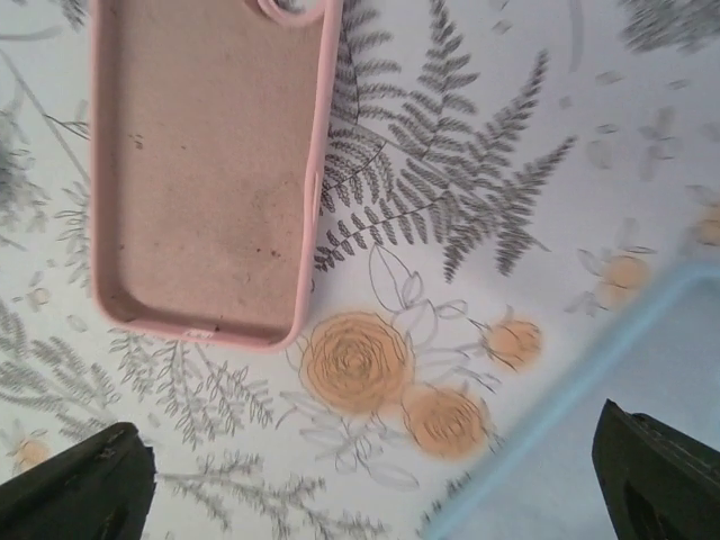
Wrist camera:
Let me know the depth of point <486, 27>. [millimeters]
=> Approximately 149 millimetres.
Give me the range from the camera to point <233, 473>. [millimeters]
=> Approximately 191 millimetres.
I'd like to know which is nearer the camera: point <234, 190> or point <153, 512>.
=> Point <234, 190>.
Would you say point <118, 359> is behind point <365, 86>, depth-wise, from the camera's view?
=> Yes.
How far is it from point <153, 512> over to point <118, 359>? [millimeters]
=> Approximately 68 millimetres.
